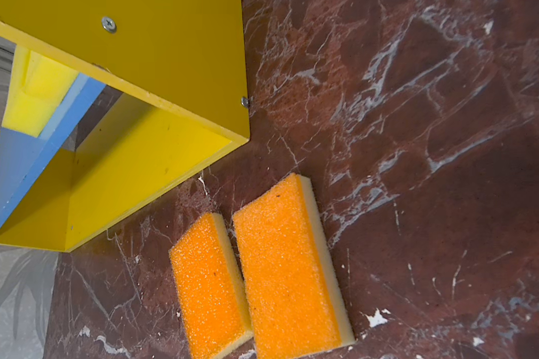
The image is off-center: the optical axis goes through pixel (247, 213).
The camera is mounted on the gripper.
**Question:** With axes x right, y down, z forward, give the vector in cm that goes from the camera to the shelved orange sponge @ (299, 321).
**Answer:** [4.1, 6.1, 22.5]

